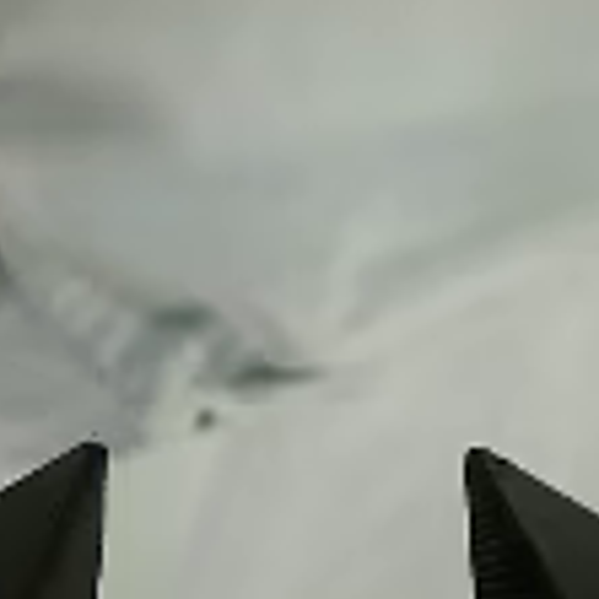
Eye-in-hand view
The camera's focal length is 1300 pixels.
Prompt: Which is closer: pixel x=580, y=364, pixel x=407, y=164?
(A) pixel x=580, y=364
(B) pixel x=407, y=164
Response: (B) pixel x=407, y=164

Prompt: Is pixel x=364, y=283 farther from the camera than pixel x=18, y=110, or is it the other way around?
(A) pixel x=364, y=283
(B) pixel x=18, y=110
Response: (A) pixel x=364, y=283

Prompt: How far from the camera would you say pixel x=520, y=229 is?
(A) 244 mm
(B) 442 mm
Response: (A) 244 mm

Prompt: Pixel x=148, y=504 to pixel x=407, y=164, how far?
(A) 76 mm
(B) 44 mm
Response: (A) 76 mm

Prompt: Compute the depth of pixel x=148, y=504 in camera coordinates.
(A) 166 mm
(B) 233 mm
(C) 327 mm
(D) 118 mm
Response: (B) 233 mm

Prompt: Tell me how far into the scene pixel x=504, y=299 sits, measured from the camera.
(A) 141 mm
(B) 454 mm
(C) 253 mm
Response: (C) 253 mm

